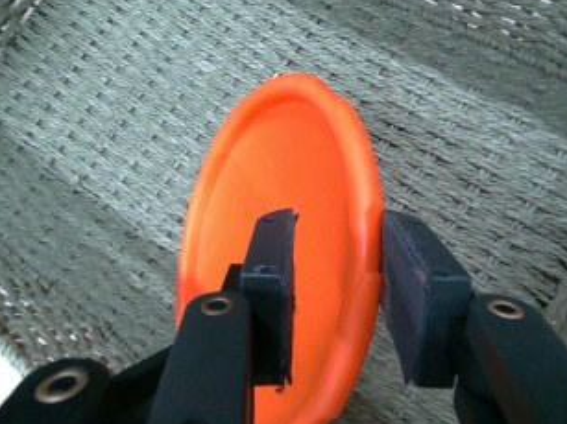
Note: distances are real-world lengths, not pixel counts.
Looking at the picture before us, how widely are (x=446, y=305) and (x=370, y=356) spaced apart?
0.137 m

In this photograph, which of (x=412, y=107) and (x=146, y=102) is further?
(x=146, y=102)

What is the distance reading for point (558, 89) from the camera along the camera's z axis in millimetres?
202

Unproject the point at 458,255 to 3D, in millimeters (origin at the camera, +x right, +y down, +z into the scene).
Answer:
(87, 22, 197)

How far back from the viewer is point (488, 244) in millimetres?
195

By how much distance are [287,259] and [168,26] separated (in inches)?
9.41

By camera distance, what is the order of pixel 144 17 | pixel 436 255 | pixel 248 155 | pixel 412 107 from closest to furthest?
1. pixel 436 255
2. pixel 248 155
3. pixel 412 107
4. pixel 144 17

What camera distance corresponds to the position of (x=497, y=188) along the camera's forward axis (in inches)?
7.84

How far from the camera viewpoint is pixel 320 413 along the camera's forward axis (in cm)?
9.6

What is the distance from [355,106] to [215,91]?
0.284 ft

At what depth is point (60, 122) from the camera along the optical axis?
268 millimetres

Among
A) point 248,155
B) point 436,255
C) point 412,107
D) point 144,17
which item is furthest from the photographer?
point 144,17

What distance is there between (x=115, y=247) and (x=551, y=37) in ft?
0.840

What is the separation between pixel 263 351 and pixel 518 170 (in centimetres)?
18.1

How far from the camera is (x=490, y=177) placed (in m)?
0.202

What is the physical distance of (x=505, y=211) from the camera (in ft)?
0.644

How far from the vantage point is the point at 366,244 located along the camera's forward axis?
0.097m

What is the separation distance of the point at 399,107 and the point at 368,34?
0.050 metres

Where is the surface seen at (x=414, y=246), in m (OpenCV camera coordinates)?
(0.027, 0.007, 0.081)

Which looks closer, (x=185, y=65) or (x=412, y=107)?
(x=412, y=107)

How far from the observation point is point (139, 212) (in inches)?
9.51

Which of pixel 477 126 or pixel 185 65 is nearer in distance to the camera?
pixel 477 126

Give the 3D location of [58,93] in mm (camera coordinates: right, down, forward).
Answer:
(-152, -80, 274)
